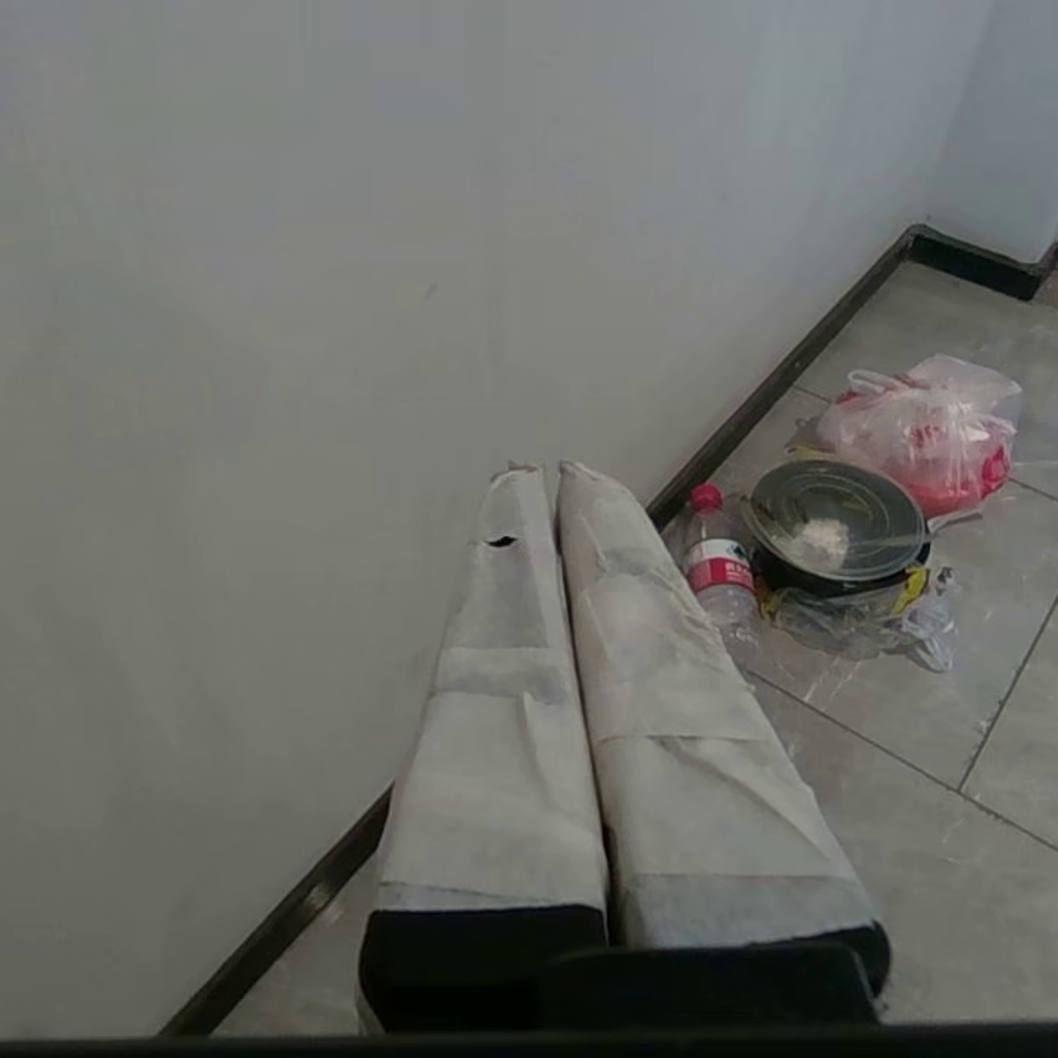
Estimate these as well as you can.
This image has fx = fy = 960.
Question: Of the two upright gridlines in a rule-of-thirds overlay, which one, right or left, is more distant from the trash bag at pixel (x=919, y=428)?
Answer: left

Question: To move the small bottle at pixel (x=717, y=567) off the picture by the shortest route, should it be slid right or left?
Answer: right

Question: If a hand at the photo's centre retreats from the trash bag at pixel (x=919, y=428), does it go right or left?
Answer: left

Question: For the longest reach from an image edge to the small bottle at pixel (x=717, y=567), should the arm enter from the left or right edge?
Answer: left

